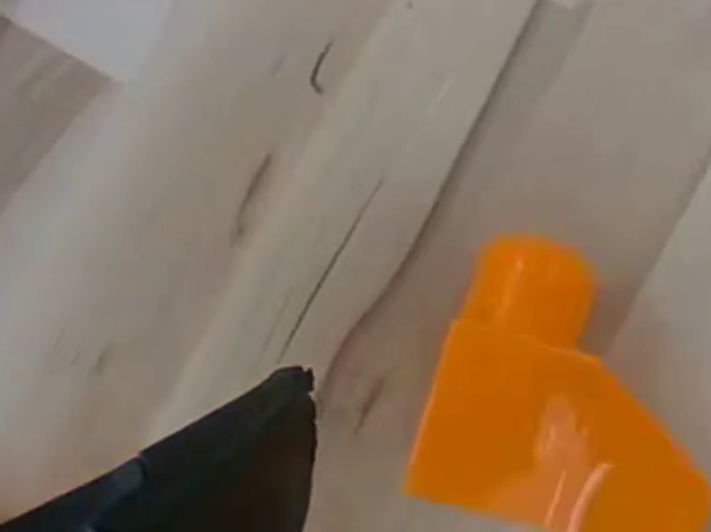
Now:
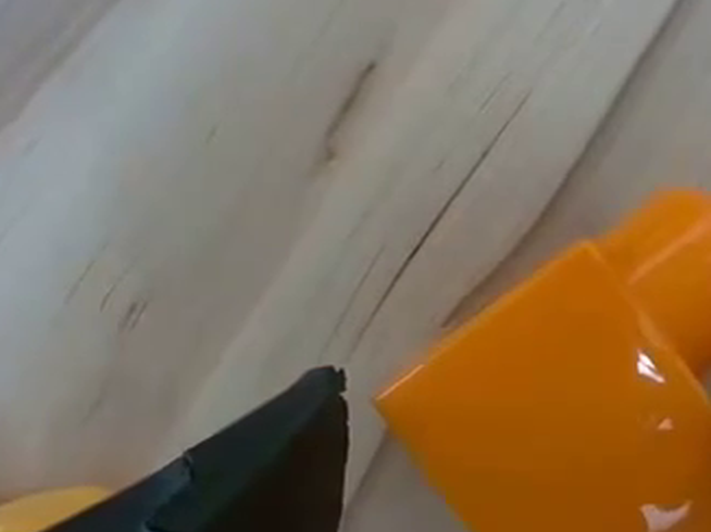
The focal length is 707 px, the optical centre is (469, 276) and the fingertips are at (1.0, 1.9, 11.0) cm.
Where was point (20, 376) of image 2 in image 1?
[16, 420]
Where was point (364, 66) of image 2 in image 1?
[262, 161]
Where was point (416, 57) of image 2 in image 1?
[300, 152]
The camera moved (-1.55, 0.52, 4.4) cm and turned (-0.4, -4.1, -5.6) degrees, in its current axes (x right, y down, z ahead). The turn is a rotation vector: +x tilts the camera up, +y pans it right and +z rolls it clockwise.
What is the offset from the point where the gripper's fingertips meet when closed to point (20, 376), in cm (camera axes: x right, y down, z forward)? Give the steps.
Same point in image 1: (16, 420)
Lens distortion: small
Without the rotation = (16, 420) rotated by (0.4, 4.1, 5.6) degrees = (74, 368)
Shift in x = 74 - 20 = 54 px
Pixels from centre = 74 - 469 = -395 px
Depth = (focal length * move right - pixels from centre * move ahead) / shift = (707 * (-1.55) - (-395) * 4.4) / 54 = (-1095.85 - (-1738)) / 54 = 642.15 / 54 = 11.9 cm
Right of the camera = (x - centre x) * depth / focal length = (20 - 469) * 11.9 / 707 = -7.6 cm
Down from the camera = (y - centre y) * depth / focal length = (376 - 276) * 11.9 / 707 = 1.7 cm
Offset = (right, down, depth) - fingertips = (-7.6, 1.7, 11.9) - (1.0, 1.9, 11.0) = (-8.6, -0.2, 0.9) cm
Between the fingers? no
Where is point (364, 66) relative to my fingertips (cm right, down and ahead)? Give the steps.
Same point in image 1: (262, 161)
Lens distortion: small
Without the rotation = (262, 161) rotated by (0.4, 4.1, 5.6) degrees = (328, 141)
Shift in y = 141 - 66 = 75 px
Pixels from centre = 141 - 276 = -135 px
Depth = (focal length * move down - pixels from centre * move ahead) / shift = (707 * 0.52 - (-135) * 4.4) / 75 = (367.64 - (-594)) / 75 = 961.64 / 75 = 12.8 cm
Right of the camera = (x - centre x) * depth / focal length = (364 - 469) * 12.8 / 707 = -1.9 cm
Down from the camera = (y - centre y) * depth / focal length = (66 - 276) * 12.8 / 707 = -3.8 cm
Offset = (right, down, depth) - fingertips = (-1.9, -3.8, 12.8) - (1.0, 1.9, 11.0) = (-2.9, -5.7, 1.8) cm
Between the fingers? no
